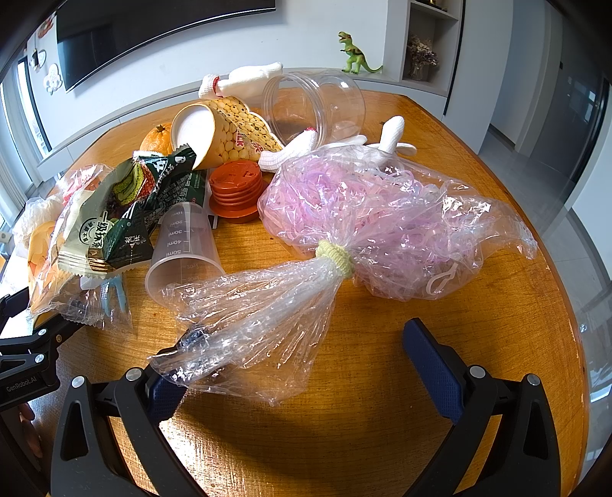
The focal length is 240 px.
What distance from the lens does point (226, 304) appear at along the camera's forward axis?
0.083 m

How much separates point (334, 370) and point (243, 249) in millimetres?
83

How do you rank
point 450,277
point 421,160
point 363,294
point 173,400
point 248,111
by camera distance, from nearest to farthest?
point 173,400 → point 450,277 → point 363,294 → point 248,111 → point 421,160

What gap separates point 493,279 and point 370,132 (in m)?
0.203

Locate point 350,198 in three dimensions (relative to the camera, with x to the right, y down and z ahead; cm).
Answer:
(1.7, -2.2, 8.8)

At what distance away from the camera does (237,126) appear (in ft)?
0.527

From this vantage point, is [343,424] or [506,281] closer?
[343,424]

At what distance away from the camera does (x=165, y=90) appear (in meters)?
0.925

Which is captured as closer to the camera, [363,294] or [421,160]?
[363,294]

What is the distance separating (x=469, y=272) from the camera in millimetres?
87

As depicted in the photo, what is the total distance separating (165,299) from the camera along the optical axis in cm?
10.4

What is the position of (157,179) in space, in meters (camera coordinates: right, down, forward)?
(-0.077, -0.040, 0.099)

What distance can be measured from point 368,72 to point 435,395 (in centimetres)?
138.0

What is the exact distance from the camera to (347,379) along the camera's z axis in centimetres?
9.3

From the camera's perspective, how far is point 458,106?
88.6 centimetres

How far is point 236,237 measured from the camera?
13.9 centimetres

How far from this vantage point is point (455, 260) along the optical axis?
83 mm

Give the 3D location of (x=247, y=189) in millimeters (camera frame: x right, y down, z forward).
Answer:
(-34, -38, 128)

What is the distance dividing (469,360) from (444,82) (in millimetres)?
1406

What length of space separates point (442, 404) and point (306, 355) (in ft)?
0.190

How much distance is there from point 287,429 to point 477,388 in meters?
0.076

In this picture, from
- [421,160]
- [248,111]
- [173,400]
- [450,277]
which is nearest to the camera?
[173,400]

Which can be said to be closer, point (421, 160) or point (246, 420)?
point (246, 420)
